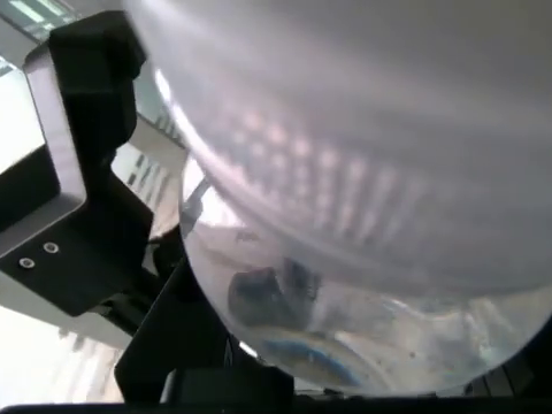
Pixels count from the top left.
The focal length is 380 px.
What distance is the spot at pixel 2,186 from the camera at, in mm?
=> 135 mm
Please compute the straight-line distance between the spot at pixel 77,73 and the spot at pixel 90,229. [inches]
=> 2.3 in
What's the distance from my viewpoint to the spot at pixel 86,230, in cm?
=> 13.9 cm
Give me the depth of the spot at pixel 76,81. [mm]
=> 106 mm
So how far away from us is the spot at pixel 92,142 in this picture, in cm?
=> 12.4 cm
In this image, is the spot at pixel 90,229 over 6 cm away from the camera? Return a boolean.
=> True
